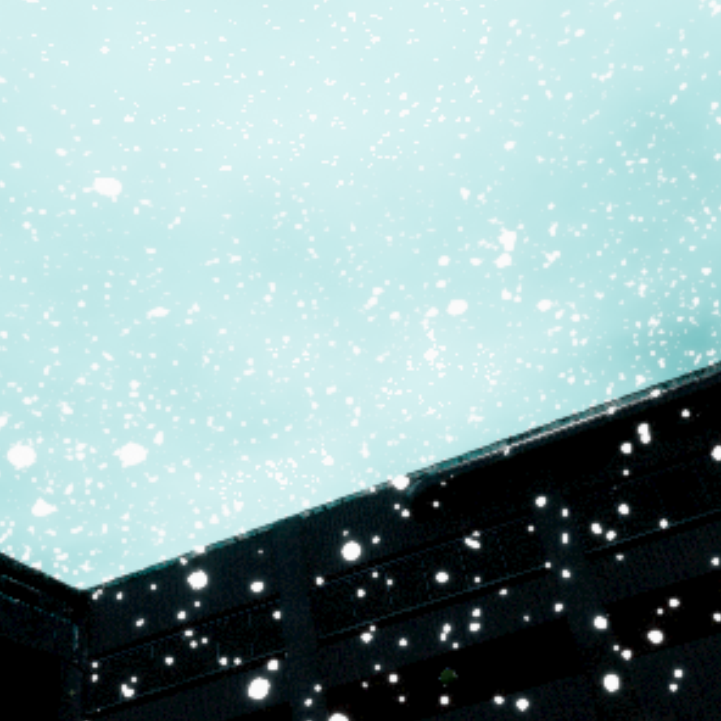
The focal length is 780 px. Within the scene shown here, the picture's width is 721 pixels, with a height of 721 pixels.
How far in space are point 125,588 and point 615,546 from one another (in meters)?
15.9

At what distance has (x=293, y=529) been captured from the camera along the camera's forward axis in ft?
79.6

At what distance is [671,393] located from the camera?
20.7m

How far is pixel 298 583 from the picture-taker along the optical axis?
75.8 ft

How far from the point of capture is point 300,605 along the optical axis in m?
22.7

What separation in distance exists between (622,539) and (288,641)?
989 cm

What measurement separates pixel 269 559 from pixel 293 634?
111 inches

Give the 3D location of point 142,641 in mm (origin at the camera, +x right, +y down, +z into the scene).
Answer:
(-6917, 9114, 24351)

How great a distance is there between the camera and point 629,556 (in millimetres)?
19957

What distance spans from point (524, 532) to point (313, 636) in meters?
6.79

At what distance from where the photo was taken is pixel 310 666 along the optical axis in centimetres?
2146

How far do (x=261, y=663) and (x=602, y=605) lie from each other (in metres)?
9.93

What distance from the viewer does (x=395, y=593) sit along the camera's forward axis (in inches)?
869

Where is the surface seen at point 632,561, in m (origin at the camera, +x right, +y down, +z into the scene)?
(7.13, 5.40, 19.85)

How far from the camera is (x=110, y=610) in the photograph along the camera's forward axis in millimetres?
25528

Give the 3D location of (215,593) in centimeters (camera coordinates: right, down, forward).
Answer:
(-458, 754, 2432)

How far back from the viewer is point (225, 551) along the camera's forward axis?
2507 centimetres
